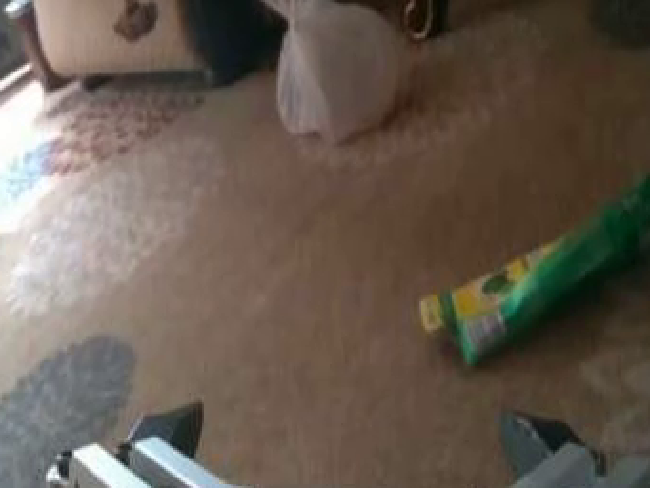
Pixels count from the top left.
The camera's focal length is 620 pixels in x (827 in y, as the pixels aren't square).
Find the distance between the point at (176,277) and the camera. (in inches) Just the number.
35.3
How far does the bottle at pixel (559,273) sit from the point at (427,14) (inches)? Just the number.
27.5
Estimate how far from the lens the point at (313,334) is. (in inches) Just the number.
27.2
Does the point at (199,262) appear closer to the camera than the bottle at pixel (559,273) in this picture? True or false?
false
